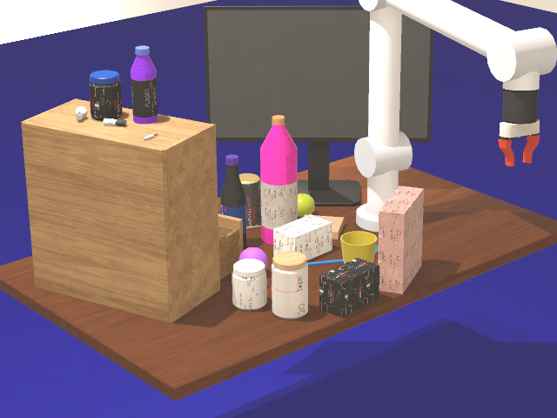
Judging from the image, the jar @ (105, 95) is about 0.1 metres long.
The monitor @ (308, 82) appears at a camera distance of 3.5 metres.
The camera is separated from the jar @ (105, 95) by 2.9 metres.
